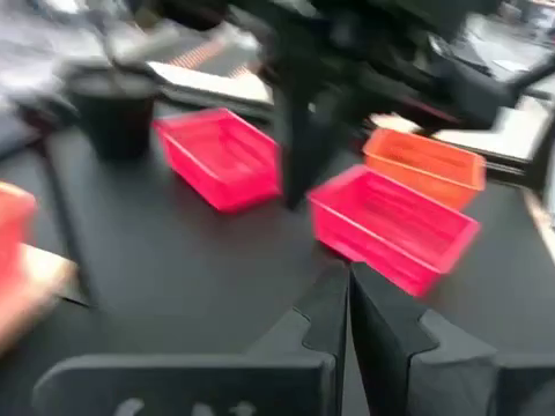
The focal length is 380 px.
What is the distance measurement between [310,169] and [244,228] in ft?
0.878

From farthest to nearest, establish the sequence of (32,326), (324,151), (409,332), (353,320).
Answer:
(32,326) → (324,151) → (353,320) → (409,332)

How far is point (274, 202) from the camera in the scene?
0.502 metres

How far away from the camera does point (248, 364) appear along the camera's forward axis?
3.5cm

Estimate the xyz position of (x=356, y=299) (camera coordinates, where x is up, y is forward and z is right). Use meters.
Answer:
(-0.022, 0.086, 0.019)

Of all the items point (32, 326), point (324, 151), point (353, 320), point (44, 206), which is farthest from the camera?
point (44, 206)

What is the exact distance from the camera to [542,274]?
438mm

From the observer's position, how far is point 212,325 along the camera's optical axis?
0.339m

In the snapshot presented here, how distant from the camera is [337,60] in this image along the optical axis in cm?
16.9

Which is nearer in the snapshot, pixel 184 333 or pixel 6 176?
pixel 184 333

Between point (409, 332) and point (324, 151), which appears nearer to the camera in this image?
point (409, 332)

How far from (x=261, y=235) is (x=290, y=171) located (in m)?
0.257

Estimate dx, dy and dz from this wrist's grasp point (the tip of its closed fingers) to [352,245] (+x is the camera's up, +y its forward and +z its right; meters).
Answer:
(-0.019, 0.280, 0.058)

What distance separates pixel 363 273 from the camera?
94 mm

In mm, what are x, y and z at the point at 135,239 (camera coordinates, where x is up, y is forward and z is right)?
(-34, 419, -151)

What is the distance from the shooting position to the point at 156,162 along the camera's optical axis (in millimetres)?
551

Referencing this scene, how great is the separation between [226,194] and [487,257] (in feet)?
1.113

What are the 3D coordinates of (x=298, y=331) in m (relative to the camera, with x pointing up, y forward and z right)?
(-0.021, 0.065, 0.004)

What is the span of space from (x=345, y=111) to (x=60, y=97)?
0.435 meters

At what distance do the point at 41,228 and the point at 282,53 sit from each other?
366 millimetres

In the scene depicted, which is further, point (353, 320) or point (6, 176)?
point (6, 176)

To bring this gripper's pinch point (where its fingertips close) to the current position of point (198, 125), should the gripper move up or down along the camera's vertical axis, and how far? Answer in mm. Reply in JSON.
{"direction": "up", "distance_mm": 137}

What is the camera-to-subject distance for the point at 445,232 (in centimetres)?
41.7

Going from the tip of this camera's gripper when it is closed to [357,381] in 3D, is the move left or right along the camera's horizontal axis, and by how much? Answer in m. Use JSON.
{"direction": "right", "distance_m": 0.047}

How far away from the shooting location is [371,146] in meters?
0.553

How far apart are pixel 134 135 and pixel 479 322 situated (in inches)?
18.77

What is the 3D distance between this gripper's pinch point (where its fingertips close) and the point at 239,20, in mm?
126
